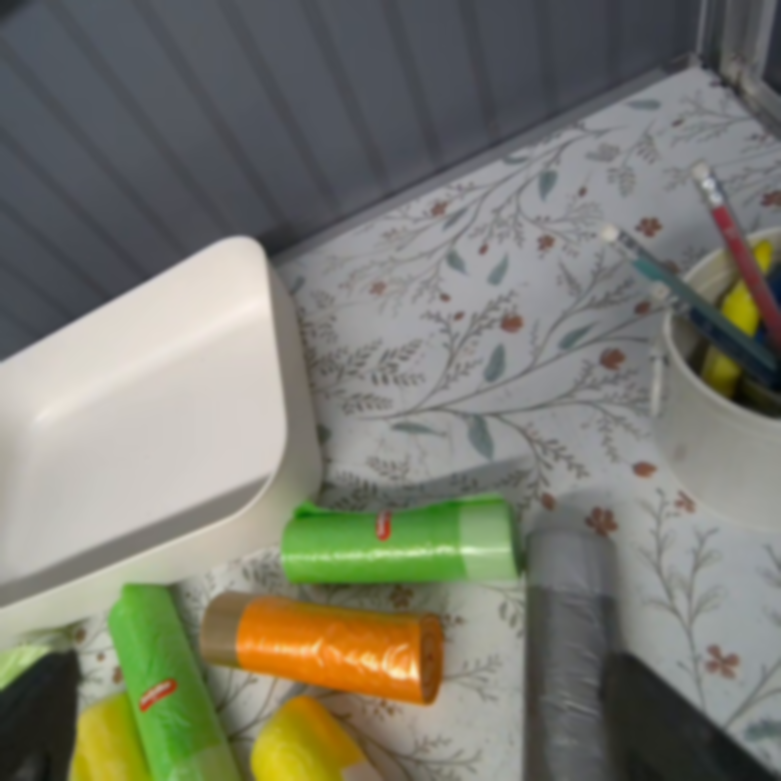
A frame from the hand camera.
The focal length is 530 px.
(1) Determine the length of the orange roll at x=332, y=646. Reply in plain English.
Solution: Looks like 14.9 cm.
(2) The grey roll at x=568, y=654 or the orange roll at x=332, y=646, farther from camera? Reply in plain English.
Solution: The orange roll, it's more distant.
